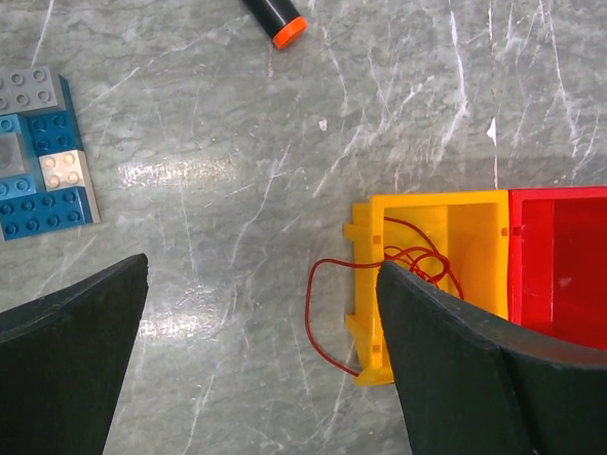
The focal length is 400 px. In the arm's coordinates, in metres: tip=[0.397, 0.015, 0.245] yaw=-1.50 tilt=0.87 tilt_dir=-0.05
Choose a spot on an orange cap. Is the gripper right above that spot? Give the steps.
Orange cap: at (289, 34)
Going straight down, the gripper lands at: (238, 233)
Error right in the picture ≈ 0.040 m
Error up in the picture ≈ 0.173 m
Picture right, in the arm's axes = (cos(yaw), sin(yaw)) = (cos(-1.50), sin(-1.50)) = (0.071, -0.997)
Picture up, in the arm's axes = (-sin(yaw), cos(yaw)) = (0.997, 0.071)
Move = error right × picture right + error up × picture up = 0.040 × (0.071, -0.997) + 0.173 × (0.997, 0.071) = (0.175, -0.028) m
New position = tip + move = (0.397, 0.015) + (0.175, -0.028) = (0.572, -0.013) m
Distance to move = √(0.175² + (-0.028)²) = 0.177 m
Lined up (within 0.02 m)? 0.177 ≥ 0.02, so no
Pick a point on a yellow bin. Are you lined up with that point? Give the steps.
Yellow bin: at (466, 224)
Going straight down, the gripper lands at: (238, 233)
Error right in the picture ≈ 0.209 m
Error up in the picture ≈ 0.010 m
Picture right, in the arm's axes = (cos(yaw), sin(yaw)) = (cos(-1.50), sin(-1.50)) = (0.071, -0.997)
Picture up, in the arm's axes = (-sin(yaw), cos(yaw)) = (0.997, 0.071)
Move = error right × picture right + error up × picture up = 0.209 × (0.071, -0.997) + 0.010 × (0.997, 0.071) = (0.025, -0.208) m
New position = tip + move = (0.397, 0.015) + (0.025, -0.208) = (0.422, -0.193) m
Distance to move = √(0.025² + (-0.208)²) = 0.209 m
Lined up (within 0.02 m)? 0.209 ≥ 0.02, so no
